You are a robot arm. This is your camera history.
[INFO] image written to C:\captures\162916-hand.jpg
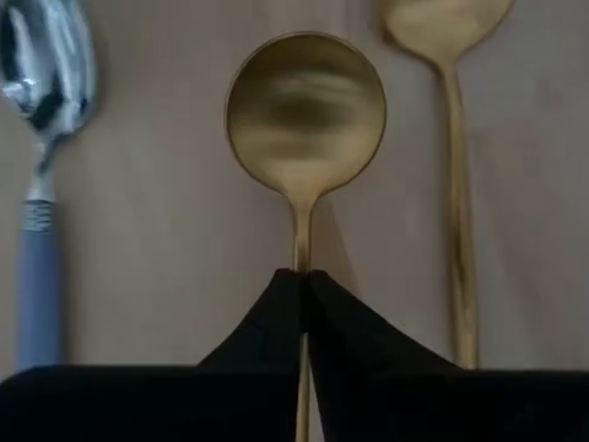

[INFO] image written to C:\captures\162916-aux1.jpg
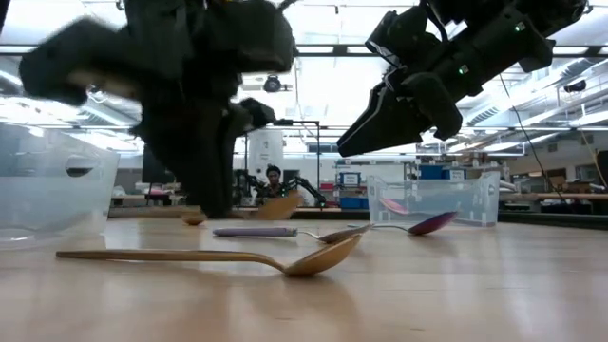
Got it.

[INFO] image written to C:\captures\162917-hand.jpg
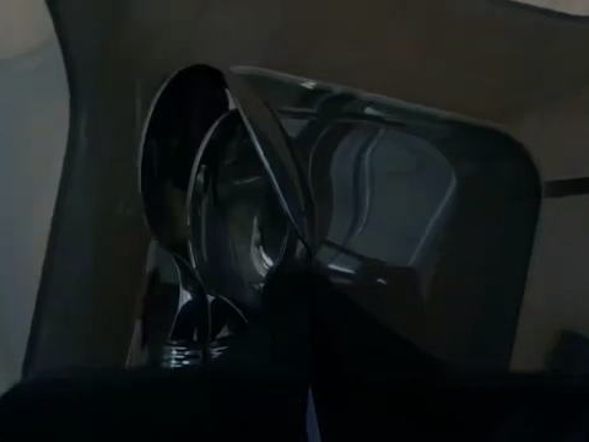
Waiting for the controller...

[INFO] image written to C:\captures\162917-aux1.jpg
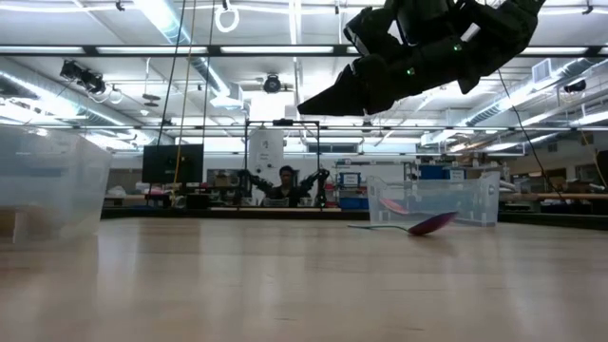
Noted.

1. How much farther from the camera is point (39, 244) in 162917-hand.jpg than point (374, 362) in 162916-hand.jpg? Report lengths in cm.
5.9 cm
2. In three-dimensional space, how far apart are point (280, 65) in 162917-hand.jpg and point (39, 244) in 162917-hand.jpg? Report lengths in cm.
approx. 9.8 cm
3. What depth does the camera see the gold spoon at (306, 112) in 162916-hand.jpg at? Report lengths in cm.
approx. 10.5 cm
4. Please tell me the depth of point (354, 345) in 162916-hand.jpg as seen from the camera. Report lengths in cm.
approx. 6.6 cm
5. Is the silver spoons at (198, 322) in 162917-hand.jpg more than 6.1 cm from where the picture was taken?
yes
